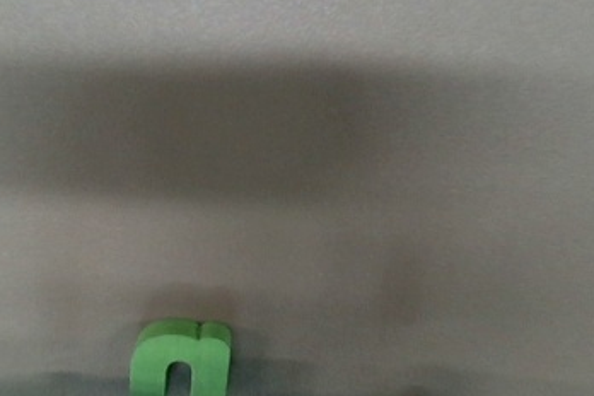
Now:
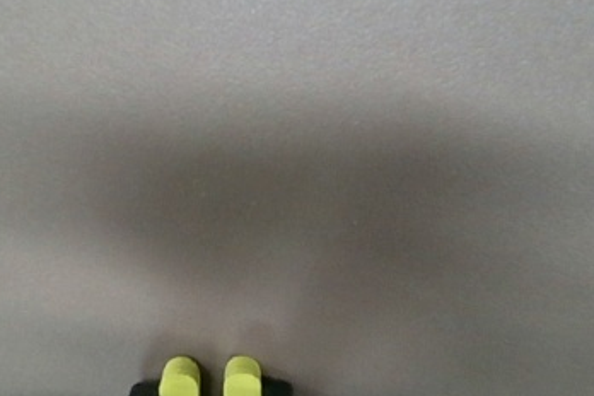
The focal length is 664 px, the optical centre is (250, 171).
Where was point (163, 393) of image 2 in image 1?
moved
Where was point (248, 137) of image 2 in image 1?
[356, 218]
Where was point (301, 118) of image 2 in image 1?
[402, 194]
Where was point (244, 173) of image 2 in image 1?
[356, 250]
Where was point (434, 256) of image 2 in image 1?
[530, 292]
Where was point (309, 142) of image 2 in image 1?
[411, 214]
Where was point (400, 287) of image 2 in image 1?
[503, 323]
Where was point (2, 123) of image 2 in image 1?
[125, 243]
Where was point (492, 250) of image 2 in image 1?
[580, 277]
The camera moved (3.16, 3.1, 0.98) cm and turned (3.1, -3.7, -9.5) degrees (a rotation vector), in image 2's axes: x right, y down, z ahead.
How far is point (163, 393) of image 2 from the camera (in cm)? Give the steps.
Match in image 1: it moved, so can't triangulate
Depth by eye: about 14.7 cm
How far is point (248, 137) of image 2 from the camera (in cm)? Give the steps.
Match in image 1: (356, 218)
Lens distortion: small
Without the rotation = (356, 218) rotated by (-3.1, 3.7, 9.5) degrees = (389, 276)
Shift in x = 389 - 248 = 141 px
Pixels from centre = 389 - 250 = 139 px
Depth = (focal length * move right - pixels from centre * move ahead) / shift = (664 * 3.16 - 139 * 0.98) / 141 = (2098.24 - 136.22) / 141 = 1962.02 / 141 = 13.9 cm
